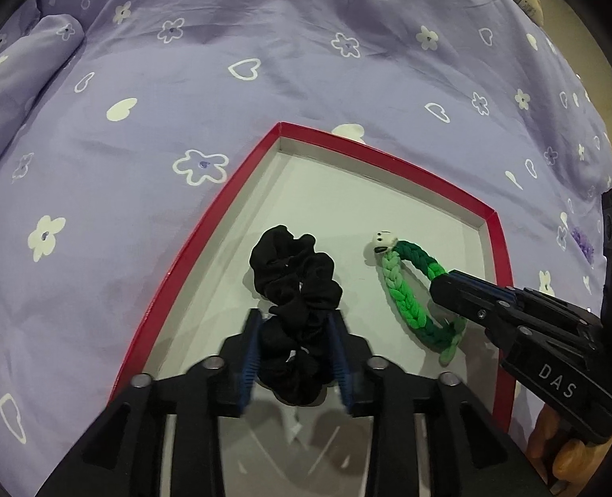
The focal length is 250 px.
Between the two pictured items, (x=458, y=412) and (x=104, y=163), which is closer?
(x=458, y=412)

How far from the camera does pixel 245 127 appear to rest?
19.0 centimetres

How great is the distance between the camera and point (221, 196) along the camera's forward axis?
135 mm

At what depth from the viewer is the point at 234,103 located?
7.85 inches

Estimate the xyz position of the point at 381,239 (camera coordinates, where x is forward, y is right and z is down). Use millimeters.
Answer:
(157, 49, -6)

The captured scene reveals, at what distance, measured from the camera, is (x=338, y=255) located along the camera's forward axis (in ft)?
0.51

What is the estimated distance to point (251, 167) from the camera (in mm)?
159

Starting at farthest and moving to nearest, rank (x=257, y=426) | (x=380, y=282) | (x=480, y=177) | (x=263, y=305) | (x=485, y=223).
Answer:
(x=480, y=177)
(x=485, y=223)
(x=380, y=282)
(x=263, y=305)
(x=257, y=426)

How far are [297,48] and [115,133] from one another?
0.22m

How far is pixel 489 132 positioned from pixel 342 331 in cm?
38.4

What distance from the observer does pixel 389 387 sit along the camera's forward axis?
0.06 meters

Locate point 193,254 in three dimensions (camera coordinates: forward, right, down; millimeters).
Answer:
(119, -59, 3)

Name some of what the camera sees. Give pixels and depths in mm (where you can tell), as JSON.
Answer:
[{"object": "black scrunchie", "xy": [296, 306], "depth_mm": 109}, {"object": "green braided bracelet", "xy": [409, 299]}, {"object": "red-rimmed tray", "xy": [501, 263], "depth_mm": 154}]

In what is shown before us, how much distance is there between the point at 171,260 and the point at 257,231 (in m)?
0.06

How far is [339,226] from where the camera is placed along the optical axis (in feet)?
0.55

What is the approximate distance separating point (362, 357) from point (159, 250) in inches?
4.87

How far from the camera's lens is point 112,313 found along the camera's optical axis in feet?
0.34

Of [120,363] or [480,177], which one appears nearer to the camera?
[120,363]
